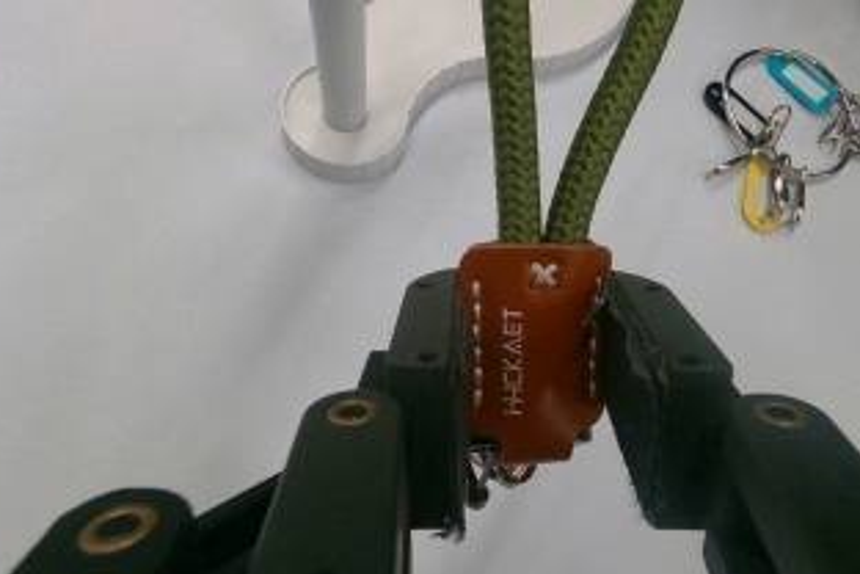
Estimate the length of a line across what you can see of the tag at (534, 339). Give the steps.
True size ≈ 3.9 cm
Opposite edges: (534, 244), (534, 462)
Size in pixels = 462 − 244 = 218 px
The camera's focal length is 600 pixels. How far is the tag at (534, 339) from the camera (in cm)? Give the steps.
Depth = focal length × true size ÷ size in pixels = 600 × 3.9 ÷ 218 = 10.7 cm
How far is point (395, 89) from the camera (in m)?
0.288
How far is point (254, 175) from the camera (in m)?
0.275
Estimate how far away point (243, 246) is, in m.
0.265
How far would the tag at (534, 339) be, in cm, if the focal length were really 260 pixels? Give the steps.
Depth = focal length × true size ÷ size in pixels = 260 × 3.9 ÷ 218 = 4.7 cm
